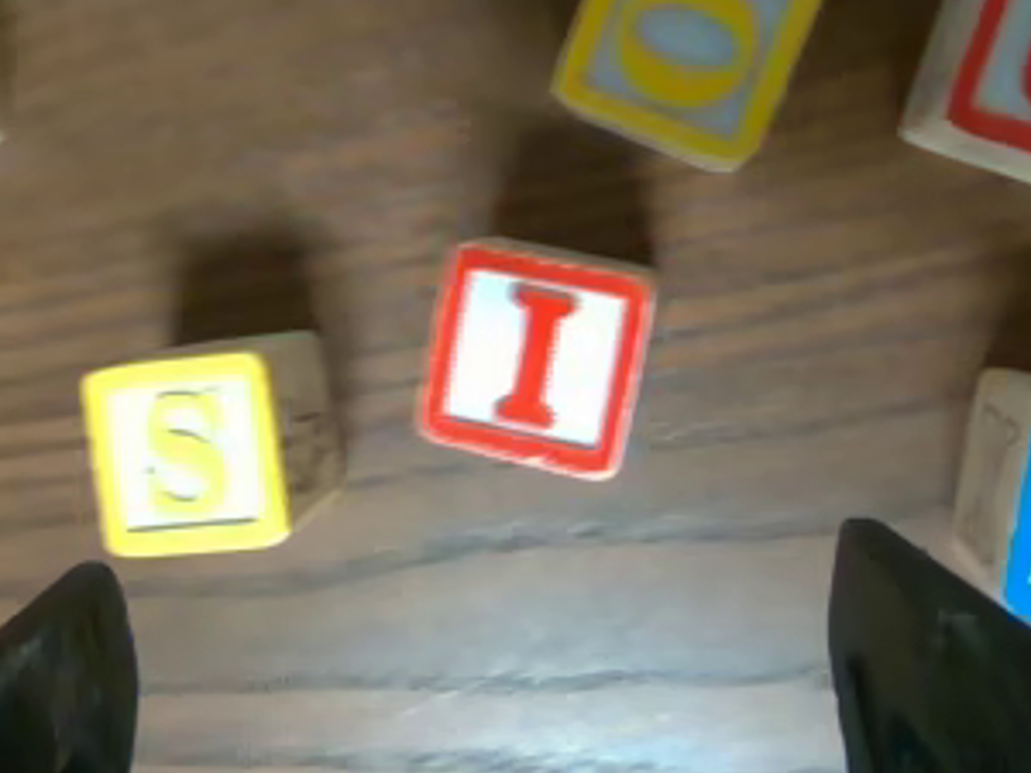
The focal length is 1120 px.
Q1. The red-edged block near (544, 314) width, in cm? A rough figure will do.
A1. 3 cm

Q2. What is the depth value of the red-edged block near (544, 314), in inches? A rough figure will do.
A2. 6 in

